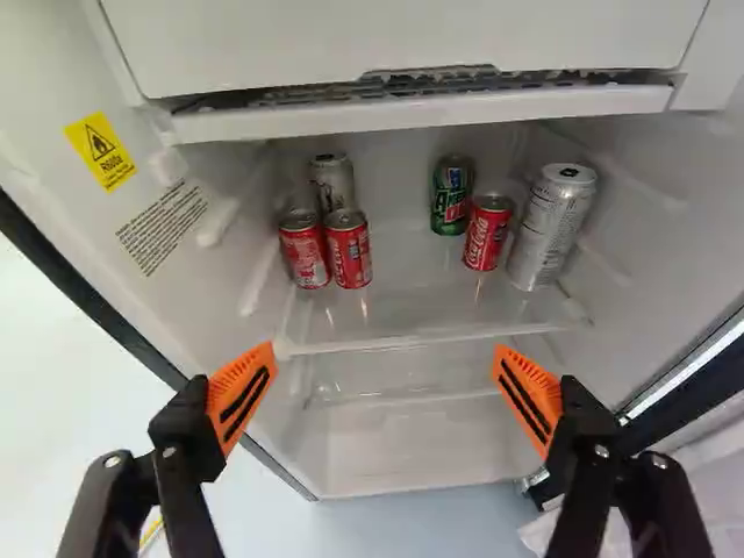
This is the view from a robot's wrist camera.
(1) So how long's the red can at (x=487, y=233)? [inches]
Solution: Approx. 4.5 in.
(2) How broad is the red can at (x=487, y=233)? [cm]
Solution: Approx. 5.3 cm.
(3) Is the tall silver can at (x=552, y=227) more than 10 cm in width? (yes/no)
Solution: No.
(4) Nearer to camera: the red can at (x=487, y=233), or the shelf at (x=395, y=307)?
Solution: The red can.
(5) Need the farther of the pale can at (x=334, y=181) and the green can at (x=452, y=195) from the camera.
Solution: The green can.
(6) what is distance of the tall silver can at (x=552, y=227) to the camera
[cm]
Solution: Approx. 31.4 cm.
